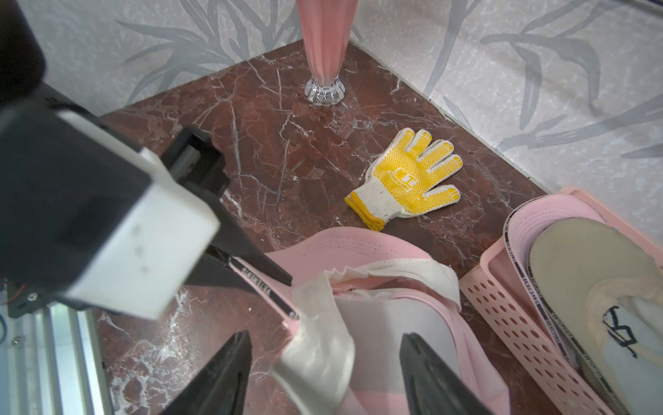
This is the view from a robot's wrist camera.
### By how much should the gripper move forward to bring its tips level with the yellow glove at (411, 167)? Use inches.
13.7 inches.

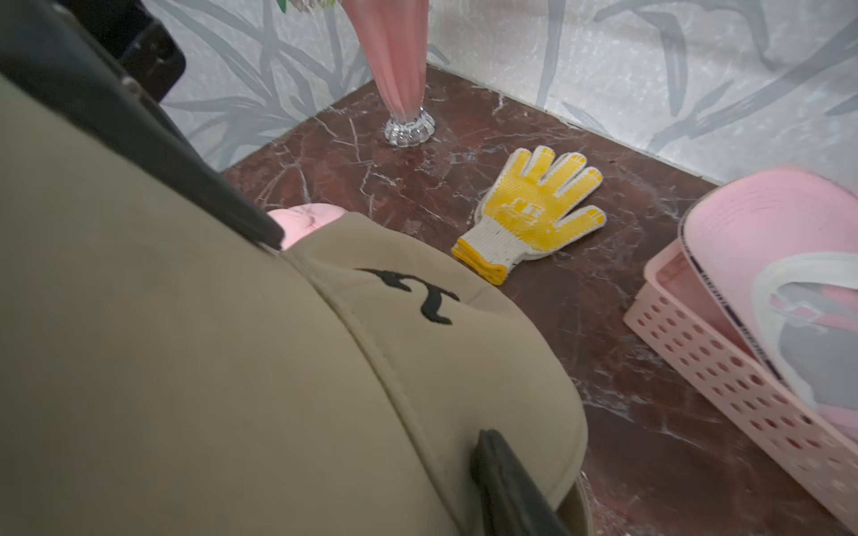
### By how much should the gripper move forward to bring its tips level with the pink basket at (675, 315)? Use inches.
6.1 inches.

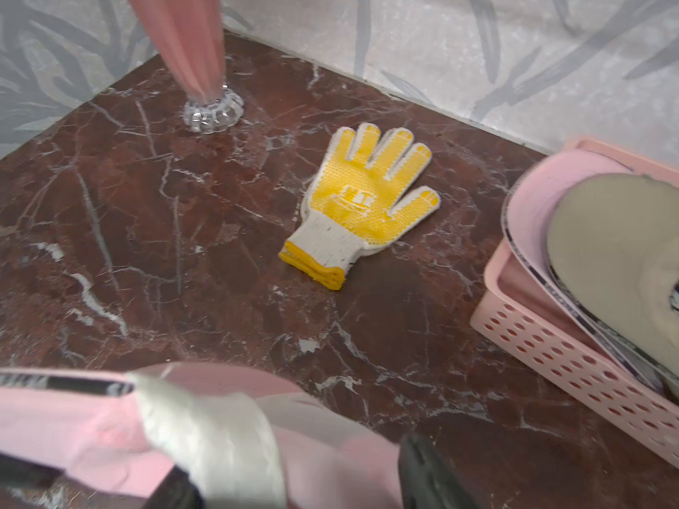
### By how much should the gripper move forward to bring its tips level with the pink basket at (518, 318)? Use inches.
6.4 inches.

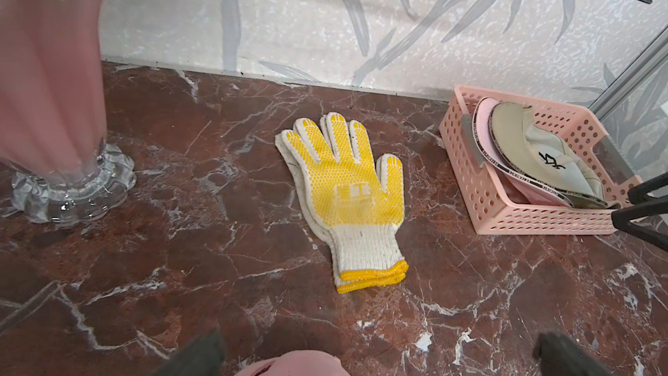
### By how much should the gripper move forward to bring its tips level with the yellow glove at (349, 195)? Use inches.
11.1 inches.

